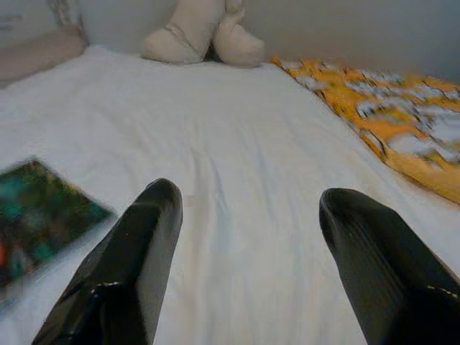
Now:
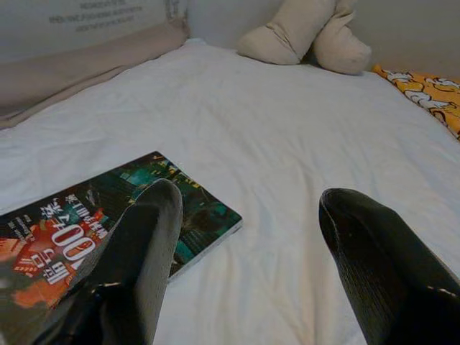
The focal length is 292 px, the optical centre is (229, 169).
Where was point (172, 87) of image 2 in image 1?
[65, 95]
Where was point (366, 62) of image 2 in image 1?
[260, 54]
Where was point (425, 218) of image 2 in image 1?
[297, 179]
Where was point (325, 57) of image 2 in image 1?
[225, 53]
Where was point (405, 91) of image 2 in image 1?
[295, 77]
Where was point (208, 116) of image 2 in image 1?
[103, 119]
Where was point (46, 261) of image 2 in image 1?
out of view
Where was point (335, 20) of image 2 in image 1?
[227, 19]
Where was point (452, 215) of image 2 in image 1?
[319, 173]
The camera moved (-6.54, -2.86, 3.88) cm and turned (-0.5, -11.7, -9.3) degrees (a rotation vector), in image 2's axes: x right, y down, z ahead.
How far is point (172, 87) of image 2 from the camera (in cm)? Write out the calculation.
In image 1: (65, 95)
Lens distortion: small
With the camera's turn undone = (65, 95) rotated by (0.5, 11.7, 9.3) degrees = (148, 79)
Disparity in x = 148 - 172 = -24 px
Pixels from centre = 148 - 229 = -81 px
Depth = (focal length × move right - pixels from centre × move ahead) / disparity = (292 × (-6.54) - (-81) × 3.88) / (-24) = (-1909.68 - (-314.28)) / (-24) = -1595.4 / (-24) = 66.5 cm
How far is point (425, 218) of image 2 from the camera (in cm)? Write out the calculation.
In image 1: (297, 179)
Lens distortion: small
With the camera's turn undone = (297, 179) rotated by (0.5, 11.7, 9.3) degrees = (361, 194)
Disparity in x = 361 - 425 = -64 px
Pixels from centre = 361 - 229 = 132 px
Depth = (focal length × move right - pixels from centre × move ahead) / disparity = (292 × (-6.54) - 132 × 3.88) / (-64) = (-1909.68 - 512.16) / (-64) = -2421.84 / (-64) = 37.8 cm
